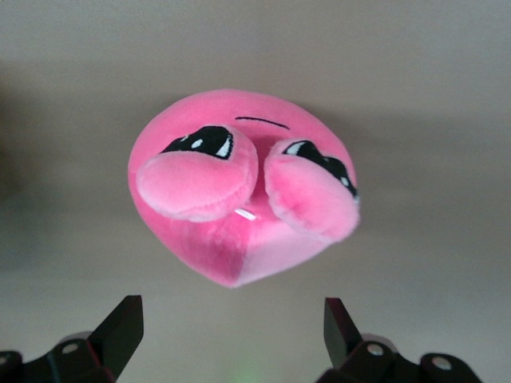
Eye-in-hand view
| the plush at pixel [242, 181] width | 0.156 m |
| the plush at pixel [242, 181] range from camera | 0.148 m |
